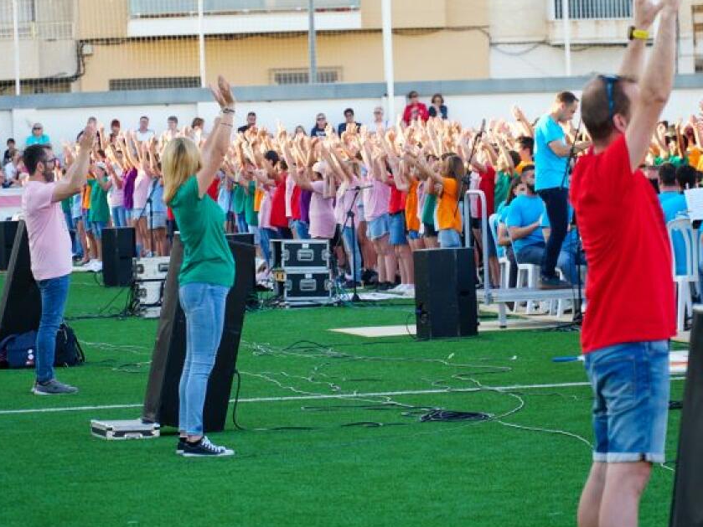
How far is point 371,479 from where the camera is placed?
384 inches

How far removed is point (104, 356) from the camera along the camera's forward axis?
1792 cm

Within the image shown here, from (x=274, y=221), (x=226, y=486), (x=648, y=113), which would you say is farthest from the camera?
(x=274, y=221)

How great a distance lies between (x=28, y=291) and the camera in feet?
54.5

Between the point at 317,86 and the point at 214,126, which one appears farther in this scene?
the point at 317,86

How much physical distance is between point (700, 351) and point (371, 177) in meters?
20.4

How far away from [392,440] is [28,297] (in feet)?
21.2

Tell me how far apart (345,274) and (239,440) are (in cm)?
1682

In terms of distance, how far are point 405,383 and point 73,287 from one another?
16655mm

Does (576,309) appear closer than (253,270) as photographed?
No

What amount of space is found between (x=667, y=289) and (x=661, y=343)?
21cm

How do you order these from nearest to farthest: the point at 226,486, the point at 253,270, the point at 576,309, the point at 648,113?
the point at 648,113, the point at 226,486, the point at 253,270, the point at 576,309

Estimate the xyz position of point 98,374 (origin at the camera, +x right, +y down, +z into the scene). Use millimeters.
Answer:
(-2426, 1061, 16131)

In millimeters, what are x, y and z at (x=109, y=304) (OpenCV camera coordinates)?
(-3688, 625, 25625)

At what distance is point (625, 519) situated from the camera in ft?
20.5

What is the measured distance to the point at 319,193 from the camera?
27.2 metres

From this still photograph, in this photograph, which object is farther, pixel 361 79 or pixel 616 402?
pixel 361 79

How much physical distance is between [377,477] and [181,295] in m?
1.78

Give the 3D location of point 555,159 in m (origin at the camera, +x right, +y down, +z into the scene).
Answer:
(2.12, -1.08, 17.60)

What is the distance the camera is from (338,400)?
44.4 ft

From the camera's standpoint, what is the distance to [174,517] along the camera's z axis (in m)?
8.76

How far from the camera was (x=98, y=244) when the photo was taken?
38.2m

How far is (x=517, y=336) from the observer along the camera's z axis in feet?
61.3
